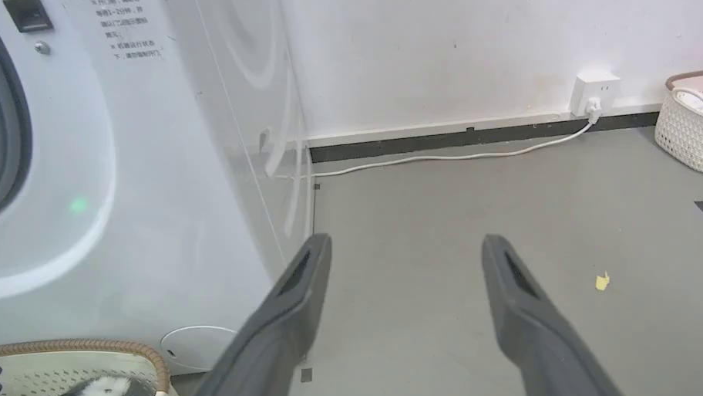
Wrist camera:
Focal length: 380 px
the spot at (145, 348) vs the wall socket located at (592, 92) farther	The wall socket located at (592, 92)
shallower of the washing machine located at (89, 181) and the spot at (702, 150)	The washing machine located at (89, 181)
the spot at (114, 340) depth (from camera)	490 mm
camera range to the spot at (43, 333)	473 mm
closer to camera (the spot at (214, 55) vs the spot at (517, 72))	The spot at (214, 55)
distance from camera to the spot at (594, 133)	1067 mm
